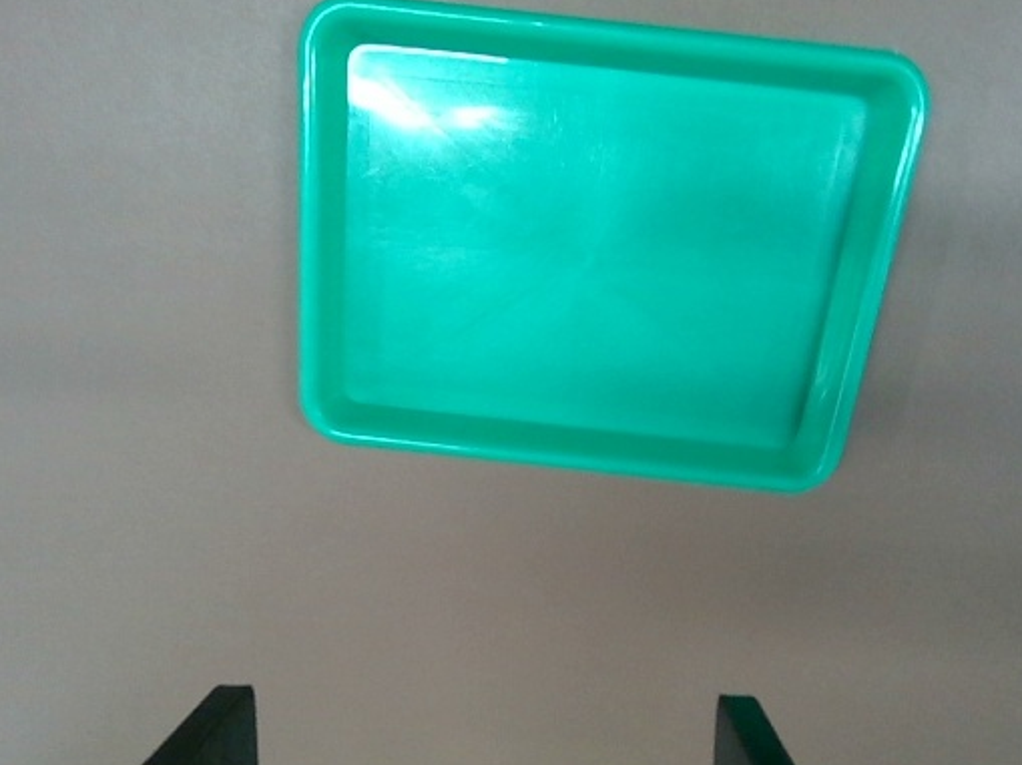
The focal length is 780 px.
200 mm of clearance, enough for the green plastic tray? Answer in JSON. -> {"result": false}
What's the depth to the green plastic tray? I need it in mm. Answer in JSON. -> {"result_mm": 465}
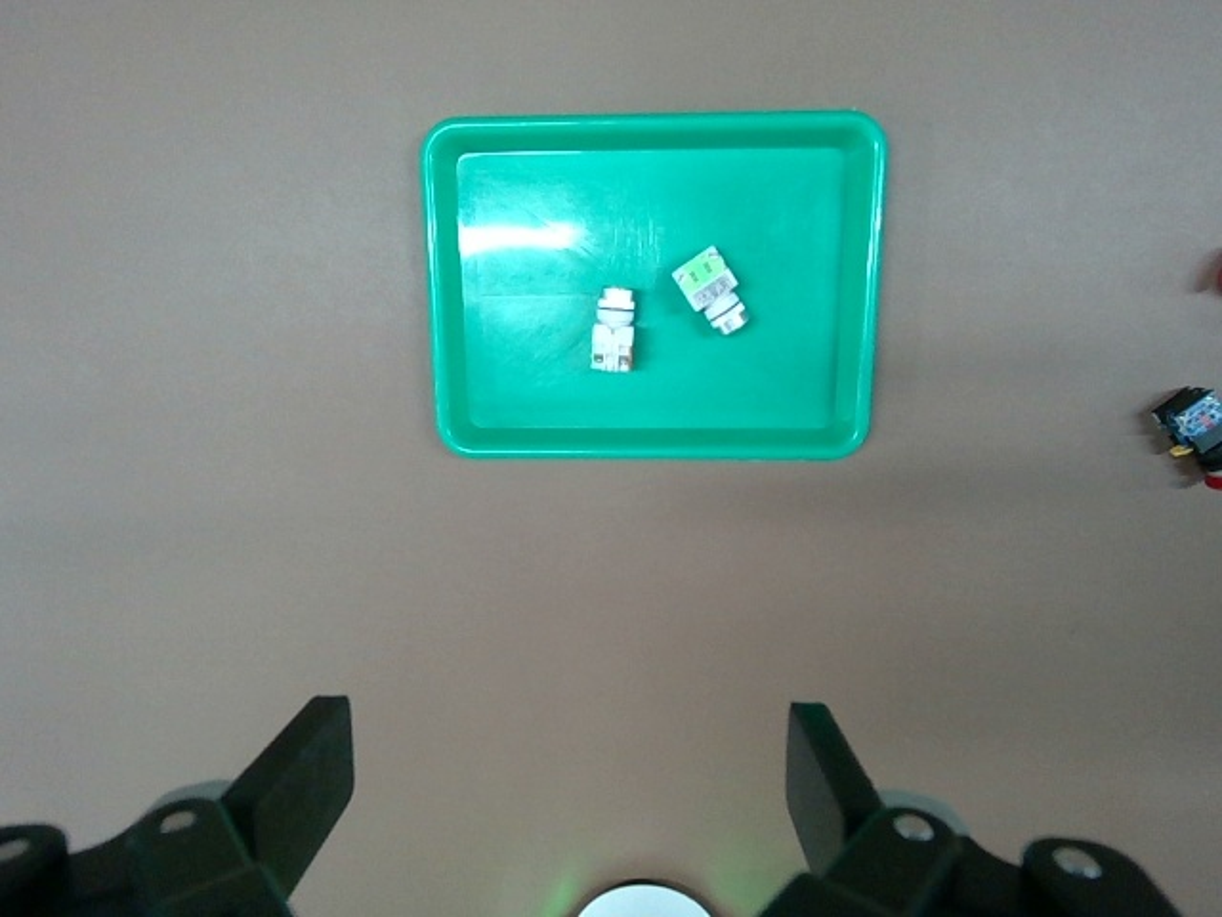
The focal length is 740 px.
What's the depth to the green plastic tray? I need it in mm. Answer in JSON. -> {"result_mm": 567}
